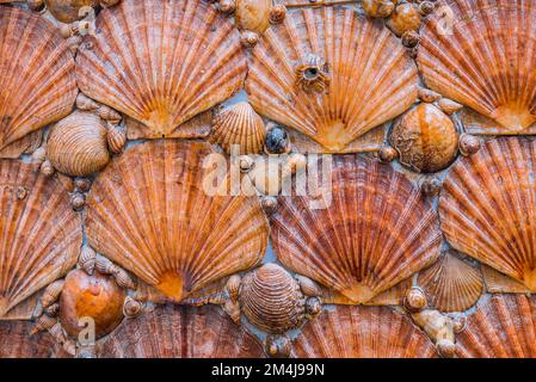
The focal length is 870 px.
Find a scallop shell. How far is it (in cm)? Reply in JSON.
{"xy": [172, 220], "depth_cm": 56.3}
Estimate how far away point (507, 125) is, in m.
0.56
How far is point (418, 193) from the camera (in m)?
0.56
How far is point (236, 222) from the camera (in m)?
0.56
